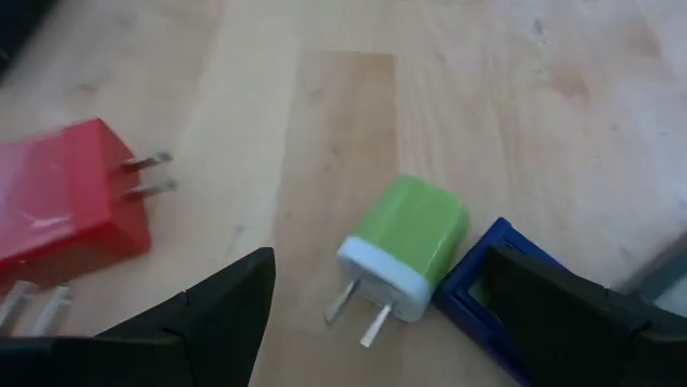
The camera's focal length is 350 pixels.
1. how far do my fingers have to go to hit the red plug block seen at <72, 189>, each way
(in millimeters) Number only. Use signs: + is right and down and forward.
-96, -21, 5
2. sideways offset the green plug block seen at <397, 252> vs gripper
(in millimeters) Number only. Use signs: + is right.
4
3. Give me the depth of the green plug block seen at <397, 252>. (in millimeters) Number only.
99
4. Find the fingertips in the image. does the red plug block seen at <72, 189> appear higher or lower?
higher
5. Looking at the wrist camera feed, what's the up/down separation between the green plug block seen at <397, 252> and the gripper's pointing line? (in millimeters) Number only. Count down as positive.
-7
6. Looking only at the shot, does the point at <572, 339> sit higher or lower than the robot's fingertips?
lower
